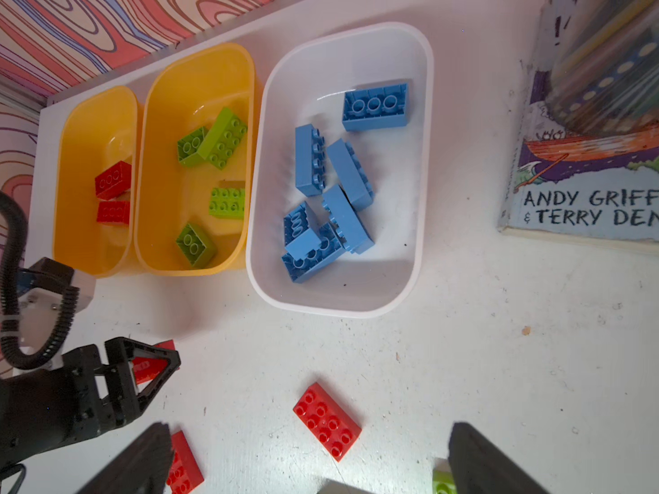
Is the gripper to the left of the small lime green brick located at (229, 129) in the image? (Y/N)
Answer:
N.
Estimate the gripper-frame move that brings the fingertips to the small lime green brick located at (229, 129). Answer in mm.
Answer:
The gripper should go 90mm to the left, 63mm up and 343mm forward.
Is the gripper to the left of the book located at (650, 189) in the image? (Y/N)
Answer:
Y.
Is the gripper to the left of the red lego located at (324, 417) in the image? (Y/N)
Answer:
Y.
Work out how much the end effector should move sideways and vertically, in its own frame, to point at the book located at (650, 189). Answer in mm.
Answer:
Aligning the claw with the book located at (650, 189) in the gripper's frame takes 249mm to the right and 38mm up.
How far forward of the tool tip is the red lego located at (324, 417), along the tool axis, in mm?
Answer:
Roughly 142mm.
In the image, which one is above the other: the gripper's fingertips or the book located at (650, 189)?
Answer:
The book located at (650, 189) appears above the gripper's fingertips in the image.
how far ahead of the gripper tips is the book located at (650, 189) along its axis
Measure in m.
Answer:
About 0.152m along the axis.
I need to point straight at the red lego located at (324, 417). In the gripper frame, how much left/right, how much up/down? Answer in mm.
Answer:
Aligning the claw with the red lego located at (324, 417) in the gripper's frame takes 20mm to the right and 170mm down.
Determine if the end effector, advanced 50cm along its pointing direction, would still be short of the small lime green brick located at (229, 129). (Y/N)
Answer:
N.
